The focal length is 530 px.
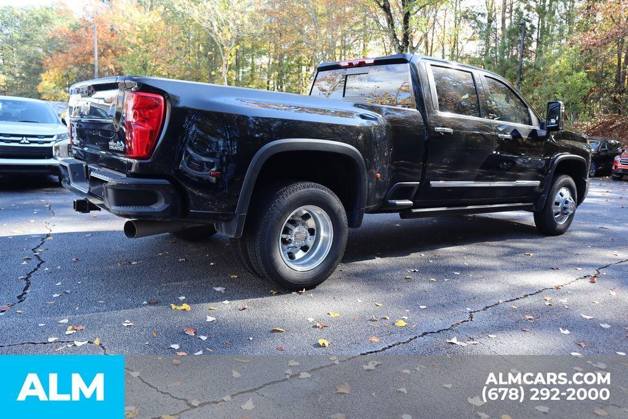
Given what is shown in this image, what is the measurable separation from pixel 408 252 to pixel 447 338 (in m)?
2.39

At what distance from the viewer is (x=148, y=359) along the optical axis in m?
3.06

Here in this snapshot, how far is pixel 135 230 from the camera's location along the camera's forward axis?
3.87m

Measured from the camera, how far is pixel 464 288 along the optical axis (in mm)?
4629

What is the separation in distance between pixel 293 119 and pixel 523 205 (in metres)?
3.74

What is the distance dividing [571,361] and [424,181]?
2.37 m

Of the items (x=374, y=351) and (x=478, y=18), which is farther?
(x=478, y=18)

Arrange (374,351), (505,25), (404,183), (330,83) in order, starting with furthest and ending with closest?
(505,25) > (330,83) > (404,183) > (374,351)

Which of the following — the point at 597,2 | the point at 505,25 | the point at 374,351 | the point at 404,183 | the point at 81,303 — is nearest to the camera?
the point at 374,351

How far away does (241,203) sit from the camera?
3.91 m

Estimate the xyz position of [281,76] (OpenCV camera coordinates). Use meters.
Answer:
(-2.43, -10.03, 39.81)

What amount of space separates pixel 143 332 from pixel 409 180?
2.84 meters

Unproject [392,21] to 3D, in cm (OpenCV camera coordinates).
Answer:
(280, -671, 1889)

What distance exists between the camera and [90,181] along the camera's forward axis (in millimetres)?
4176

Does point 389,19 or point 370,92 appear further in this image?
point 389,19

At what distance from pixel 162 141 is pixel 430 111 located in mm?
2701

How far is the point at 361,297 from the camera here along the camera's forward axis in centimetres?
430

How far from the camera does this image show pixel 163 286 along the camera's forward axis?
14.3 ft

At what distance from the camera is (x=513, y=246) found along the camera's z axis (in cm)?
635

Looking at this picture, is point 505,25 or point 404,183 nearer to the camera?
point 404,183

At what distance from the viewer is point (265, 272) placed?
163 inches

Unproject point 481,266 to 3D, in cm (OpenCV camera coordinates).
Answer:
(171, 58, 538)

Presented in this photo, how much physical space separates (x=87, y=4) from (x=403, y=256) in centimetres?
4143
